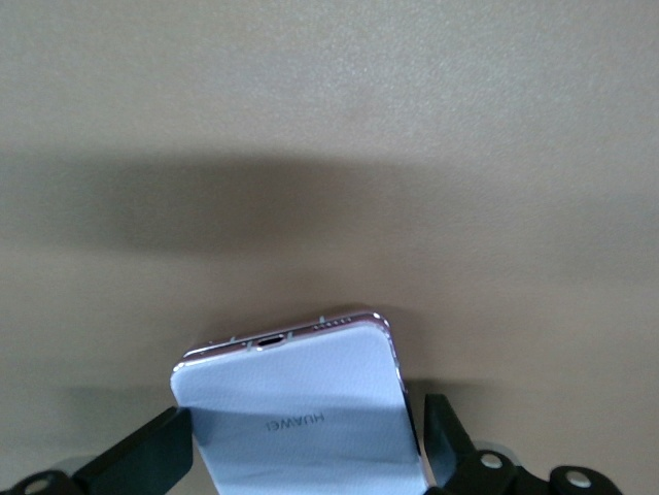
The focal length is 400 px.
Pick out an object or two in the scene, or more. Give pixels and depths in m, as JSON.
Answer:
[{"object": "pale lavender-white phone", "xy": [300, 396], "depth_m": 0.133}]

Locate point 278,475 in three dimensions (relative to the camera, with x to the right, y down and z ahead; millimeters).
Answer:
(-19, 79, 140)

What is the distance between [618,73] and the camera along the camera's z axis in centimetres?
12.3

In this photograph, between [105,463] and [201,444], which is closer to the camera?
[105,463]

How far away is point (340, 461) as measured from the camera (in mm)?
139

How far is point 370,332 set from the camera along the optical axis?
12.8 centimetres

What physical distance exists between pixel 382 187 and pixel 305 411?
79mm

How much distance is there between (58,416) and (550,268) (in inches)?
7.46

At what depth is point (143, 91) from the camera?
0.391ft

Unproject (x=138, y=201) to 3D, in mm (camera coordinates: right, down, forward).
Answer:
(-63, -16, 128)

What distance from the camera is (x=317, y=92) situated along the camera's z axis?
121 millimetres

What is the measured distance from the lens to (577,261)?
140 millimetres

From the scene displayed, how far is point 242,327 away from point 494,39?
4.87 inches

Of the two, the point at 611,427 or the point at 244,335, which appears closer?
the point at 244,335

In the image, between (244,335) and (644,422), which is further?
(644,422)

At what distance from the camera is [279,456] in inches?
5.45

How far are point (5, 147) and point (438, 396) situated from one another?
163 millimetres

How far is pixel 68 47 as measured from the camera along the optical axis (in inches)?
4.52
